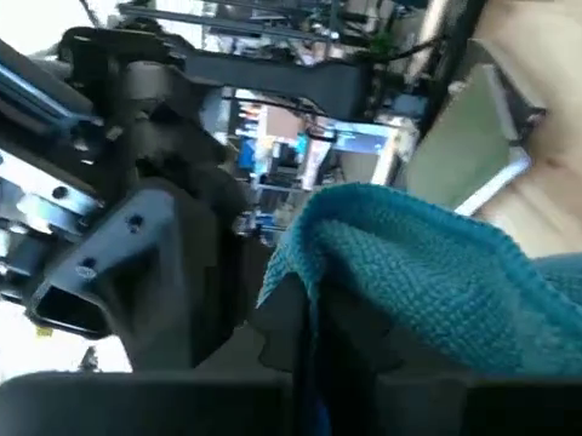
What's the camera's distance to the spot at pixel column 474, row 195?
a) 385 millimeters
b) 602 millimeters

a)

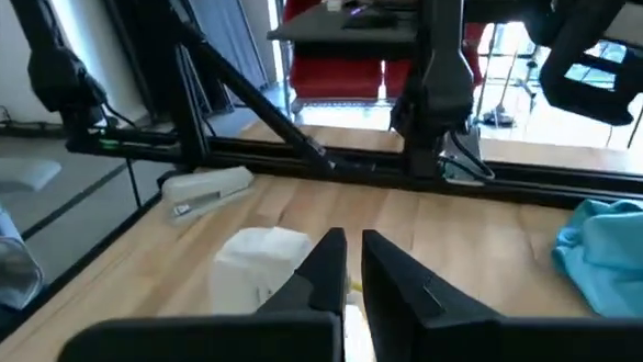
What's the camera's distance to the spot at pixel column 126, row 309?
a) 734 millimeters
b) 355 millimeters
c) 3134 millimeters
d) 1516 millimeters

b)

